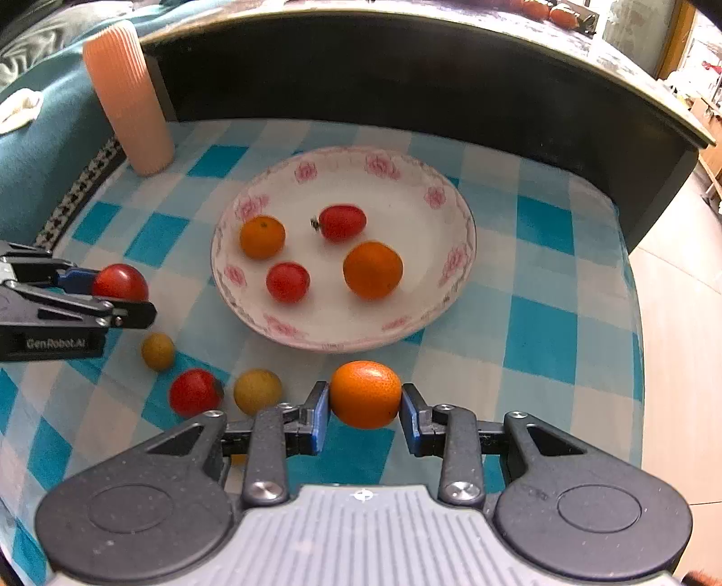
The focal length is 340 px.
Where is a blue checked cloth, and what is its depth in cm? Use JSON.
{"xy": [542, 334], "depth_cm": 21.2}
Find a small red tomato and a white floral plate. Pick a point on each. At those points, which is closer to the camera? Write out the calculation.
Small red tomato: at (339, 222), depth ~ 23.1 cm
White floral plate: at (412, 206), depth ~ 25.5 cm
Compare the depths: 23.1 < 25.5
Closer: small red tomato
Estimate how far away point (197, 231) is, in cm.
26.8
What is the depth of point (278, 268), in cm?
21.0
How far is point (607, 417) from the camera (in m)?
0.179
